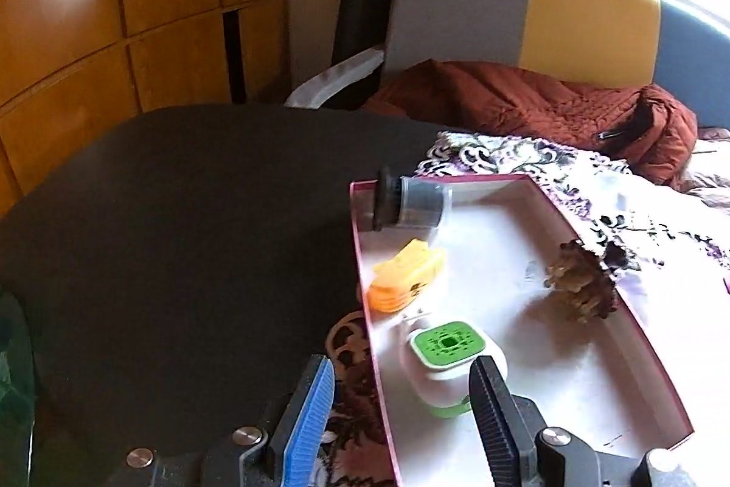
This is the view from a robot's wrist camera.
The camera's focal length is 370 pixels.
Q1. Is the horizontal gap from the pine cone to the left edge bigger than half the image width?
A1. yes

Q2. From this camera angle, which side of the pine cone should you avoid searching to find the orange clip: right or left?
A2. right

